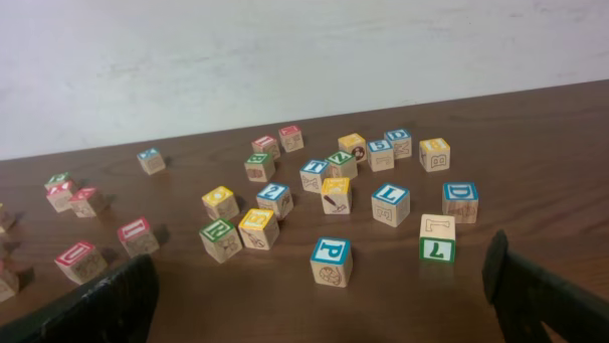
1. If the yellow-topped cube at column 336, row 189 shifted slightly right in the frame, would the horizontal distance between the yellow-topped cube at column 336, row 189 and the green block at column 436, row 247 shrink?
yes
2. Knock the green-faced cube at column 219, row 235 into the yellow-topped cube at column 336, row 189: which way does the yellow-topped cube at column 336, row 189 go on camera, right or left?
right
